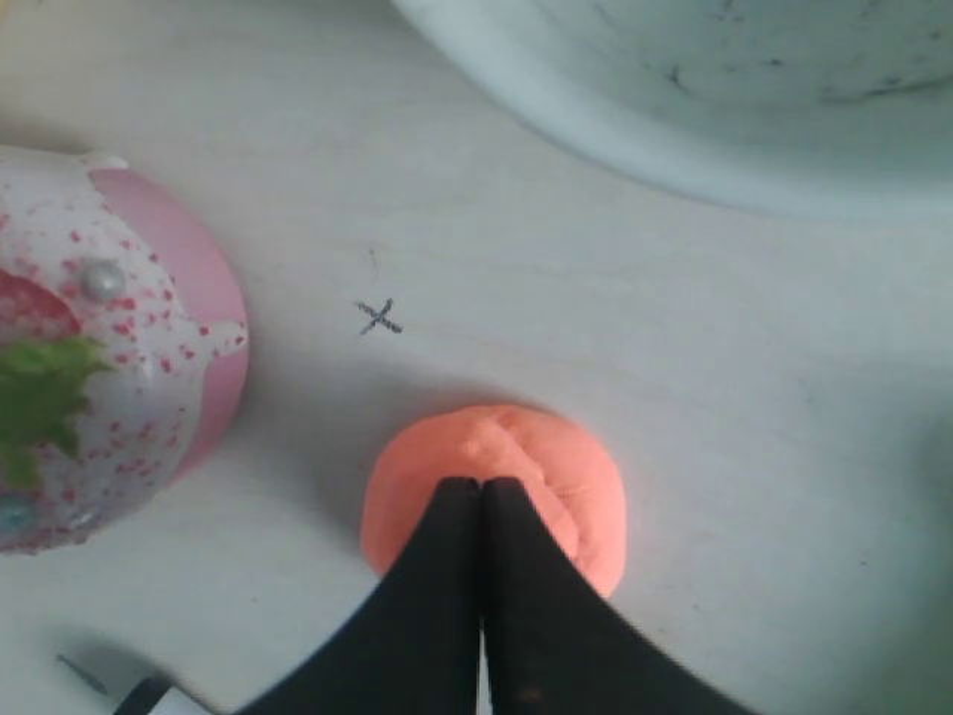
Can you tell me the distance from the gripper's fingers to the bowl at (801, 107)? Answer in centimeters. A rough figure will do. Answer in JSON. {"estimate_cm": 8}
